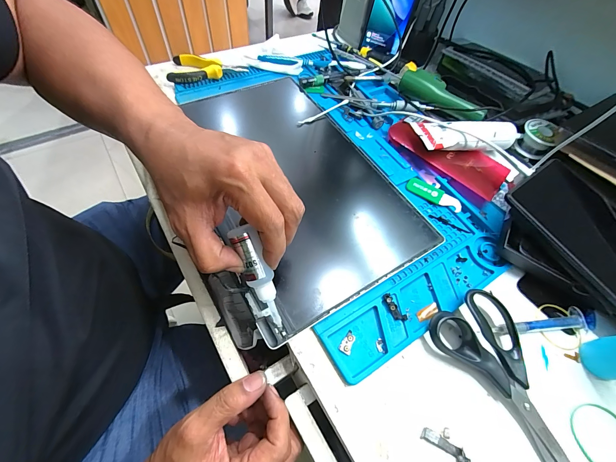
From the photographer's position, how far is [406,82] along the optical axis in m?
0.45

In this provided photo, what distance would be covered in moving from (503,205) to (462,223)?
67mm

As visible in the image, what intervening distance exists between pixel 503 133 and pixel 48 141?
6.179 feet

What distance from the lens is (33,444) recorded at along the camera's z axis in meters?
0.20

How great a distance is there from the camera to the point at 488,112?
0.42 meters

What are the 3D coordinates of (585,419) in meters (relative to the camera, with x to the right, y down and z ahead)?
(0.245, 0.167, 0.251)

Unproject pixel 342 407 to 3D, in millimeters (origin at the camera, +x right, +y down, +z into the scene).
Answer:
(29, 148, 238)

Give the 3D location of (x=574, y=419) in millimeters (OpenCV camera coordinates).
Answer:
(235, 166, 251)

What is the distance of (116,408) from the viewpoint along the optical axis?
1.061 ft

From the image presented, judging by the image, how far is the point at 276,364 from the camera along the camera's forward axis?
27.6cm

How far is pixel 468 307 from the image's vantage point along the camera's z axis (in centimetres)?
28.9

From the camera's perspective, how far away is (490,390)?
25.4 centimetres

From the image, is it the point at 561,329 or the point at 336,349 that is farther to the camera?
the point at 561,329

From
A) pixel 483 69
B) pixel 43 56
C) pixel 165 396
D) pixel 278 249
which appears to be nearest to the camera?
pixel 278 249

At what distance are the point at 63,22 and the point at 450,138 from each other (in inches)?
16.85

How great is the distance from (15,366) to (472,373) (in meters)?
0.36

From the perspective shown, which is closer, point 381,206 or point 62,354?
point 62,354

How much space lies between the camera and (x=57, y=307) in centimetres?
23.4

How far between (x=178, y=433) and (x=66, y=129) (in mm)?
1805

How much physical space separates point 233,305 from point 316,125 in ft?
2.04

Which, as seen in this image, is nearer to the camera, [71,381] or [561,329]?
[71,381]

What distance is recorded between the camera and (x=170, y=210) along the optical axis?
214 millimetres

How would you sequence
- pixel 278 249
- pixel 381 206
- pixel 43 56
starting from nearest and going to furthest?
1. pixel 278 249
2. pixel 43 56
3. pixel 381 206
